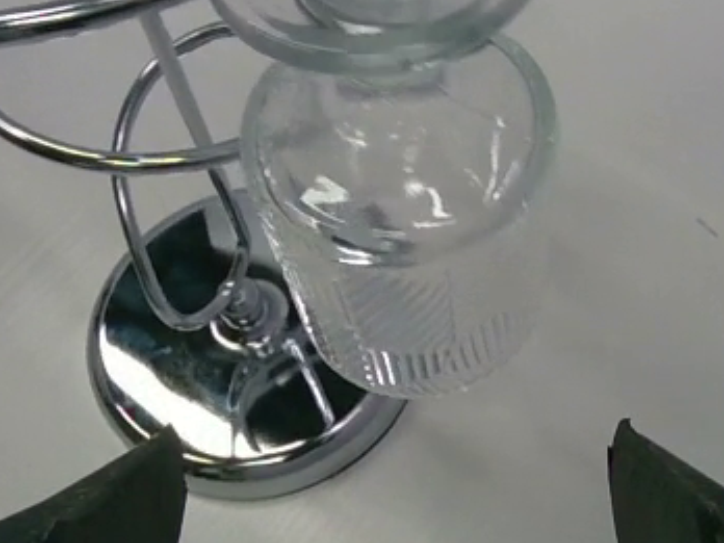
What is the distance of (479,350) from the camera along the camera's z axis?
0.193 m

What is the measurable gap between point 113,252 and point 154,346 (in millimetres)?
72

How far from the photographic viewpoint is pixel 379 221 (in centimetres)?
15.9

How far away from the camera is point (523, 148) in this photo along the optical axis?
0.156m

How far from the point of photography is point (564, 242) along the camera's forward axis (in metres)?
0.378

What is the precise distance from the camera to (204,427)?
335mm

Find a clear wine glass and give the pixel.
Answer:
(398, 244)

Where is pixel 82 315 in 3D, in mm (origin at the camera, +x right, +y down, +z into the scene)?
(-130, 21, 391)

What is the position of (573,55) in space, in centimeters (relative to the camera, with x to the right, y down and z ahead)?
(11.2, -11.4, 43.5)

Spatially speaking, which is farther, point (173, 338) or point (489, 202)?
point (173, 338)

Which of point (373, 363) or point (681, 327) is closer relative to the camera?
point (373, 363)

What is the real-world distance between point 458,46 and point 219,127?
0.322m

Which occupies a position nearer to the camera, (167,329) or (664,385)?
(664,385)

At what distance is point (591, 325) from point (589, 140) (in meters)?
0.103

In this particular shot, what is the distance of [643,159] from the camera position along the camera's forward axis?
15.58 inches

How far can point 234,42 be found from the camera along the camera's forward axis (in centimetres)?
46.8

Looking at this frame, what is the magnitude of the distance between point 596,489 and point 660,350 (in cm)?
7.0

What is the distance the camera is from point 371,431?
334 mm
